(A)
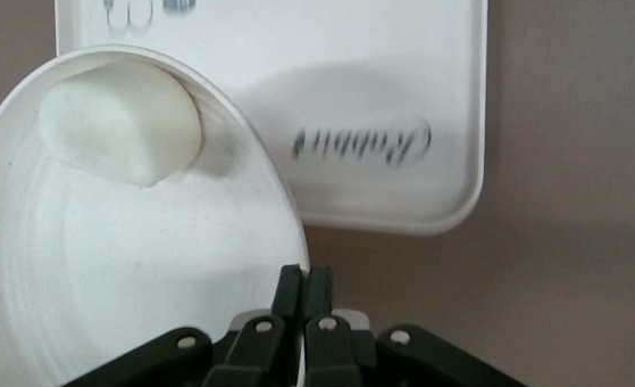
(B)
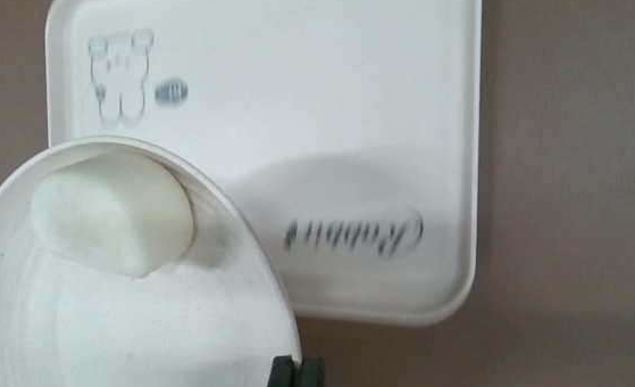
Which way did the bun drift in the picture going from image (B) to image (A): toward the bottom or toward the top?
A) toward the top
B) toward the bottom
A
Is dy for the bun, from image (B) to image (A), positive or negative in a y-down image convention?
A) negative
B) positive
A
